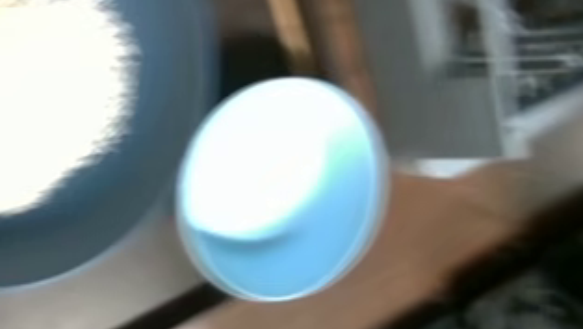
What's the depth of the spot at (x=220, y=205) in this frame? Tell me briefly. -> 0.351 m from the camera.
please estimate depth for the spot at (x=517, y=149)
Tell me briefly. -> Looks like 0.329 m.
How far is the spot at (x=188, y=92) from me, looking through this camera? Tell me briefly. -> 0.298 m from the camera.
